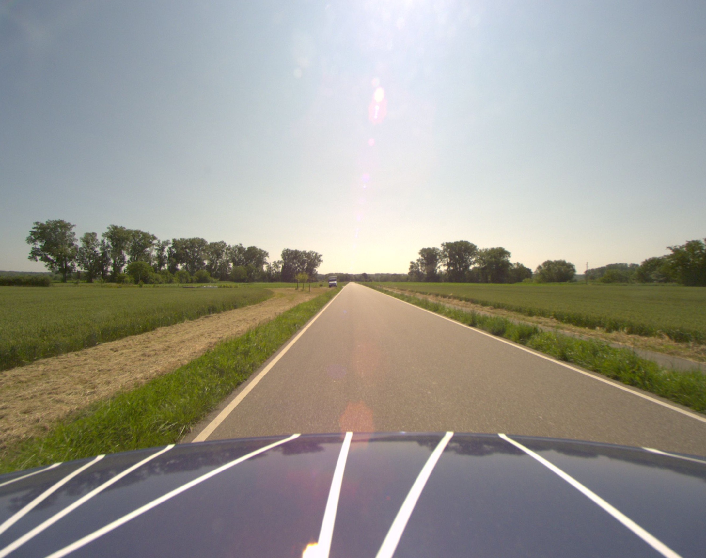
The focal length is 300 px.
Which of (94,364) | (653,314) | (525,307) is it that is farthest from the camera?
(525,307)

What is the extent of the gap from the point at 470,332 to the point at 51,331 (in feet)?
43.7

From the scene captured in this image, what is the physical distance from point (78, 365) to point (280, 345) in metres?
5.16

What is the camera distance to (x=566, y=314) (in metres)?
13.7

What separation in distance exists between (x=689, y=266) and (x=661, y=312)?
93.6 metres

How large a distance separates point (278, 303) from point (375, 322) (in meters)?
18.0

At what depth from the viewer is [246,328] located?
12.4 metres

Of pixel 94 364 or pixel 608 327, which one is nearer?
pixel 94 364

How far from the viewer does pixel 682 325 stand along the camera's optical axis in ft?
33.4

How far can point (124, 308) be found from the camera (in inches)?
646

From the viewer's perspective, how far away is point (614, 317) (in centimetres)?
1224

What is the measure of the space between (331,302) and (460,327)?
13.6m

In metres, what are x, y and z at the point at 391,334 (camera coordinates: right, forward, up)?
(1.17, 9.11, -1.69)

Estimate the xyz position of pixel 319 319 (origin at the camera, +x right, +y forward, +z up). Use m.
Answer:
(-1.50, 12.97, -1.77)

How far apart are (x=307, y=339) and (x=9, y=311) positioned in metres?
18.5

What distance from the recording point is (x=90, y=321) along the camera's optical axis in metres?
11.2

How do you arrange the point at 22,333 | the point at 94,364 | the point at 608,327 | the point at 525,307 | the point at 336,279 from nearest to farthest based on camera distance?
1. the point at 94,364
2. the point at 22,333
3. the point at 608,327
4. the point at 525,307
5. the point at 336,279

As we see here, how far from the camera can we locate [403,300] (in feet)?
81.1

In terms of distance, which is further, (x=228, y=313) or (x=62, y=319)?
(x=228, y=313)

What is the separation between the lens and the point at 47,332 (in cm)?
903

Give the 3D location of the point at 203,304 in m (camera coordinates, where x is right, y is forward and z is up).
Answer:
(-9.45, 18.57, -1.60)

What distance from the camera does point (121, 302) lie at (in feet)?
65.4

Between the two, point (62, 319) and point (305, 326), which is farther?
point (62, 319)
